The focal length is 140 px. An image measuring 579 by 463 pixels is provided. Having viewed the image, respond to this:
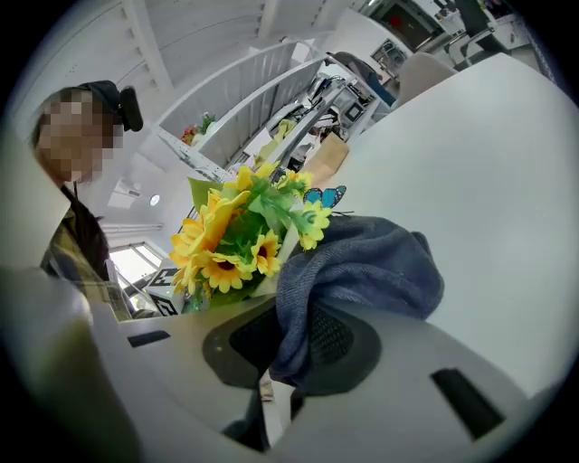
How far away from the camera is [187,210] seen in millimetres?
5419

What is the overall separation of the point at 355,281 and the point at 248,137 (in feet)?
5.301

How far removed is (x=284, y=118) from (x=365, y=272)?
1259mm

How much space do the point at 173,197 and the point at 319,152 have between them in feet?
24.354

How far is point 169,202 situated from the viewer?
196.68 inches

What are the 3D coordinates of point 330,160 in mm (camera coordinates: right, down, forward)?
(111, -199, 376)

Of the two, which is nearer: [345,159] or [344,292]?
[344,292]

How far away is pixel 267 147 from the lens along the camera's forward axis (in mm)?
968

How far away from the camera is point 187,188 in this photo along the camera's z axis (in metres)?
5.268

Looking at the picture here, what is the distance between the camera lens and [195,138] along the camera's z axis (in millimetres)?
674

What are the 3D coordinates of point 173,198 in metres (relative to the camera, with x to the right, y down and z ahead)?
(-5.575, -1.324, 5.045)

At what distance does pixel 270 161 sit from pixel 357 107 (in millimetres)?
1451

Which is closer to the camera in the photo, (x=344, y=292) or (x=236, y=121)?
(x=344, y=292)

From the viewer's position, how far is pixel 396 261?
94mm

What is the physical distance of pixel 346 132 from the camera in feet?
3.404

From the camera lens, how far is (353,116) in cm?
128.6
